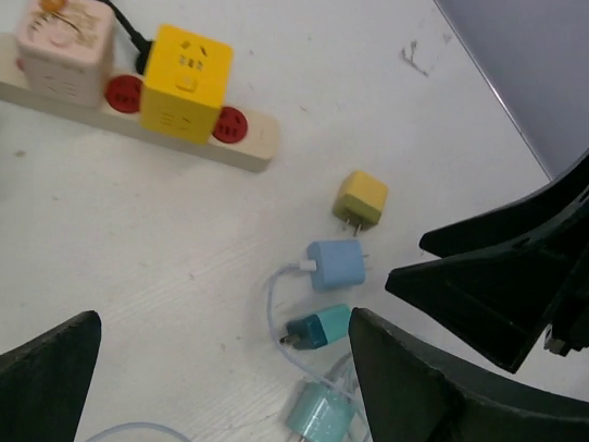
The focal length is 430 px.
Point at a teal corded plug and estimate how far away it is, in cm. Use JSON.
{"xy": [321, 418], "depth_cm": 33.7}
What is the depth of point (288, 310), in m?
0.382
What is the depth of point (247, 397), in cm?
35.2
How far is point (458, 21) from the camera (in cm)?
58.5
